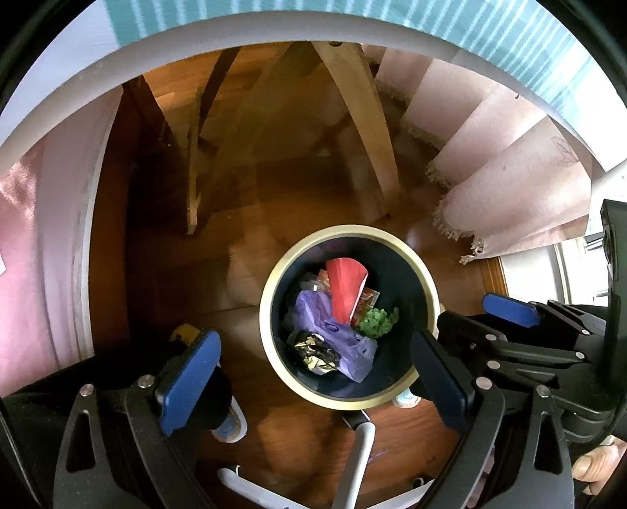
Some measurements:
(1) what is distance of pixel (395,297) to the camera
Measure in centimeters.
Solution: The depth is 39.0 centimeters.
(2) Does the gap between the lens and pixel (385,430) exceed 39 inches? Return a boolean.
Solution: false
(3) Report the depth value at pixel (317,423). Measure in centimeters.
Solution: 47.1 centimeters, roughly.
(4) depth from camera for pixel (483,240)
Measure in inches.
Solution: Looks like 19.5 inches.
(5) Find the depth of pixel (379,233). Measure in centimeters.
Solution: 31.3 centimeters.
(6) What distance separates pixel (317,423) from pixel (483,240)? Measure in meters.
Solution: About 0.599 meters apart.
